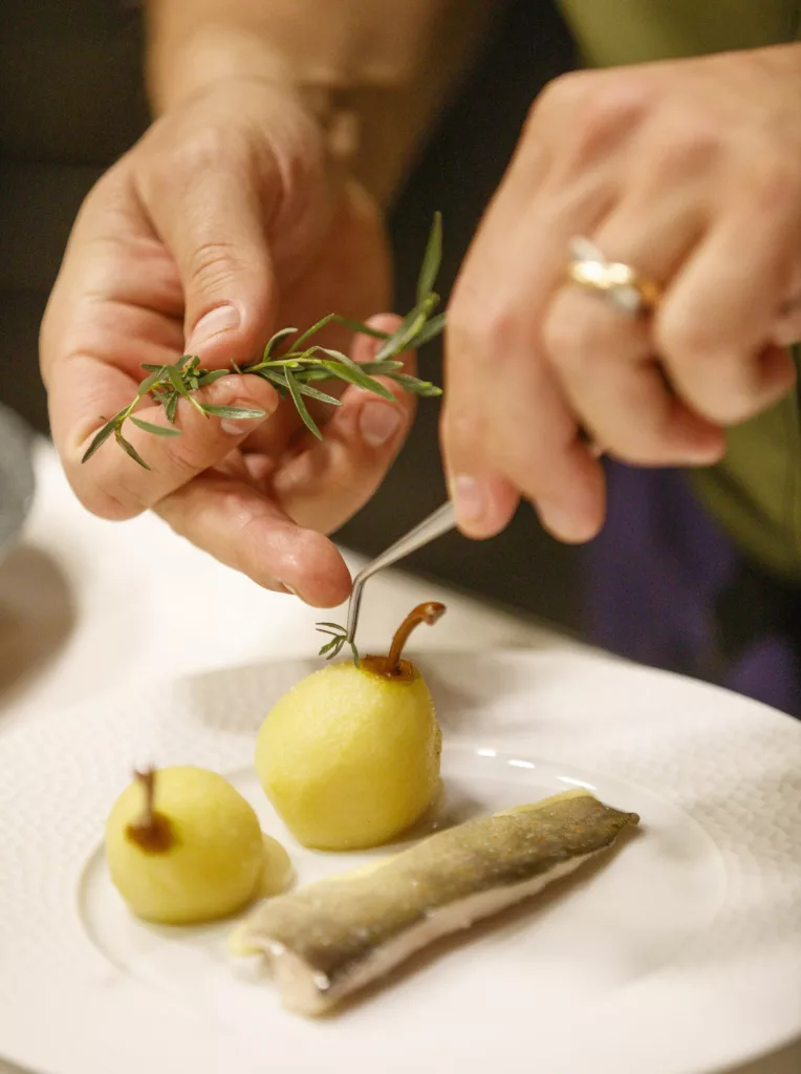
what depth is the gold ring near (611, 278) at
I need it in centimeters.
34.0 centimeters or so.
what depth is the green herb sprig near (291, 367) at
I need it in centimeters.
47.7 centimeters or so.
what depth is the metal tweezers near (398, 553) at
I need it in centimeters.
42.2 centimeters or so.
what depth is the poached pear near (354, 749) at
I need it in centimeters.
43.8 centimeters or so.
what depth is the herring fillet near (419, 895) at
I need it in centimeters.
39.7 centimeters or so.
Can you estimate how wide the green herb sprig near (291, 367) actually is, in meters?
Just about 0.032 meters.
